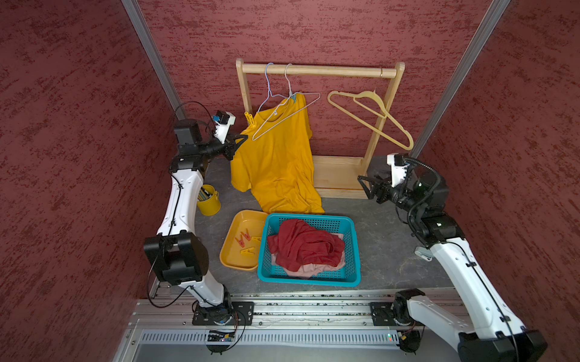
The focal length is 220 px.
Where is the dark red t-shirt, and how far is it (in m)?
(297, 246), 0.765 m
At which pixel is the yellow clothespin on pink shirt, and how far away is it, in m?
(247, 250), 0.885 m
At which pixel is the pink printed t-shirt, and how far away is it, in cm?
(310, 270), 80.3 cm
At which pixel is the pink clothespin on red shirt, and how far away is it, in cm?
(247, 236), 92.4 cm
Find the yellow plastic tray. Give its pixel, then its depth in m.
(240, 250), 0.881 m
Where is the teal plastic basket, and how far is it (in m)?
(346, 275), 0.825 m
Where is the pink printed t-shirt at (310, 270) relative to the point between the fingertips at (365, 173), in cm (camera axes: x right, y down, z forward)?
-17.0, 35.3, 10.6
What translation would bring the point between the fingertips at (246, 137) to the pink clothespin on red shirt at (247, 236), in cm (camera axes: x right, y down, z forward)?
-3.6, 38.6, 16.7
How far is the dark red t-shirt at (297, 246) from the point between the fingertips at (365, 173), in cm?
33.9
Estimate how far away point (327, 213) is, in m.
1.023
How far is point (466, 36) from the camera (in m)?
0.797
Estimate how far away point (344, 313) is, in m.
0.770
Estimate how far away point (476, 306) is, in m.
0.416
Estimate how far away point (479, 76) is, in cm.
81.3
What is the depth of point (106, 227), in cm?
64.6
